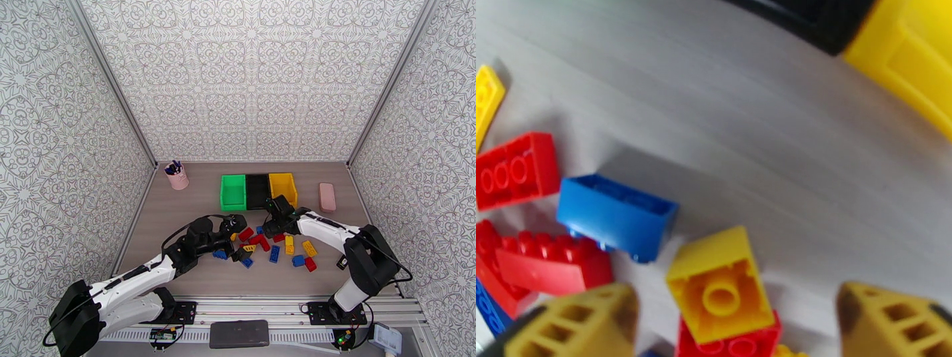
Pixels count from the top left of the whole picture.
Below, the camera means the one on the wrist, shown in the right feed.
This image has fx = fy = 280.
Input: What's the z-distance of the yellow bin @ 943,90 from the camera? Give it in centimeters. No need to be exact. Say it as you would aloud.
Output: nine centimetres
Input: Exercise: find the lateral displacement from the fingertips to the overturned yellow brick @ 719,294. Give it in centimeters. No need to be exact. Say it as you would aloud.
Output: left by one centimetre
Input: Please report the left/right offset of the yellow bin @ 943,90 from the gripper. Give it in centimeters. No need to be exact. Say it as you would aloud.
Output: right by eight centimetres
